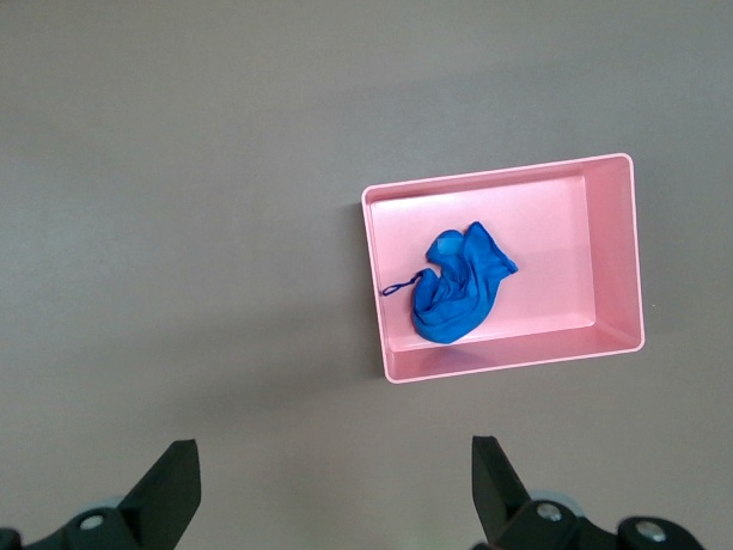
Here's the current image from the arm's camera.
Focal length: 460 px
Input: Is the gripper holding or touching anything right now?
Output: No, the gripper is open and isn't holding anything.
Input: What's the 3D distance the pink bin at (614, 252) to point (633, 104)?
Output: 21 cm
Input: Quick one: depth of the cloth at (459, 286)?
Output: 63 cm
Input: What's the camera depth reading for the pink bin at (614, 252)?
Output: 59 cm
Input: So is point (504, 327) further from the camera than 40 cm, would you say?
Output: yes
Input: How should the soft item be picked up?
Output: Gently pinch a raised fold.
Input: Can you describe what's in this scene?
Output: A pink rectangular bin sits on a plain grey surface, with a crumpled blue piece of fabric inside it. The fabric has a thin loop of cord sticking out of one side. Two black gripper fingers show at the bottom edge of the photo.
